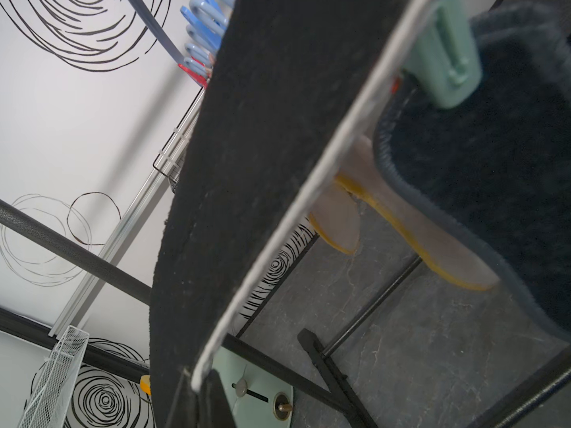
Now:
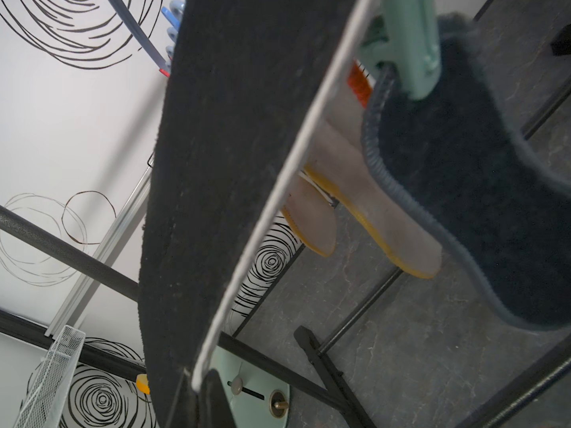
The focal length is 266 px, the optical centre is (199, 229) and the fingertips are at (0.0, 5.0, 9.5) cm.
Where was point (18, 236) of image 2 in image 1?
[30, 238]
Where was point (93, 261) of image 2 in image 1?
[101, 261]
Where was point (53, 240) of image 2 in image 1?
[64, 241]
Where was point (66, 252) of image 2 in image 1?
[76, 253]
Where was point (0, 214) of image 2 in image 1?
[13, 216]
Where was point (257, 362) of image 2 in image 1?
[261, 363]
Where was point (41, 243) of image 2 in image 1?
[53, 245]
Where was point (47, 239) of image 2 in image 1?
[58, 240]
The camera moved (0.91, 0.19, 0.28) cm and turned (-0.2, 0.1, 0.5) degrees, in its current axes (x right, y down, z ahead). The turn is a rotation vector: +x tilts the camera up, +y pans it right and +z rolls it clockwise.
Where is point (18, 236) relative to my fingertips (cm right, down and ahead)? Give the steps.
Match in image 1: (30, 238)
Lens distortion: small, but non-square pixels can throw off triangulation
Depth ≈ 23.2 cm
Right of the camera = (x - centre x) × depth / focal length = (18 - 199) × 23.2 / 266 = -15.8 cm
Down from the camera = (y - centre y) × depth / focal length = (236 - 229) × 23.2 / 266 = 0.6 cm
Offset = (right, down, depth) - fingertips = (-15.8, 0.6, 23.2) - (0.0, 5.0, 9.5) = (-15.8, -4.4, 13.7) cm
Would the fingertips close on that exact spot? no
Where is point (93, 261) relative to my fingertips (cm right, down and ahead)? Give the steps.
Match in image 1: (101, 261)
Lens distortion: small
With the camera's turn undone = (101, 261) rotated by (0.2, -0.1, -0.5) degrees = (101, 261)
Disparity in x = 101 - 93 = 8 px, too small to triangulate
Depth ≈ 25.6 cm
Right of the camera ≈ -10.1 cm
Down from the camera ≈ 2.8 cm
Offset = (right, down, depth) - fingertips = (-10.1, 2.8, 25.6) - (0.0, 5.0, 9.5) = (-10.1, -2.2, 16.1) cm
Would the fingertips close on that exact spot? no
